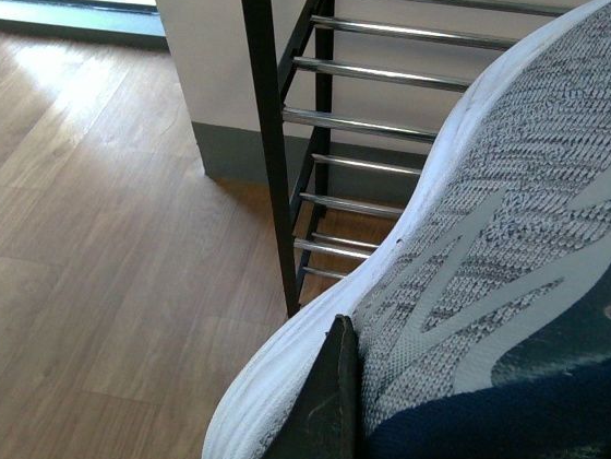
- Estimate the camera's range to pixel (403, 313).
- Pixel (403, 313) sits about 8.3cm away.
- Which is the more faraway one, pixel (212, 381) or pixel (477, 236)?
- Pixel (212, 381) sits farther back.
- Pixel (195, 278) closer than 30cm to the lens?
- nope
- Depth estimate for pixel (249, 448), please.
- I'd estimate 10.0cm.
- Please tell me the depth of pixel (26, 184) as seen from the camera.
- I'd estimate 85.7cm.
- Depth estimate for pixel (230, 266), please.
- I'd estimate 73.5cm.
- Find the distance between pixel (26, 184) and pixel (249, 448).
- I'd say 93.4cm.
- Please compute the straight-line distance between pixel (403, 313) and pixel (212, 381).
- approx 60.0cm
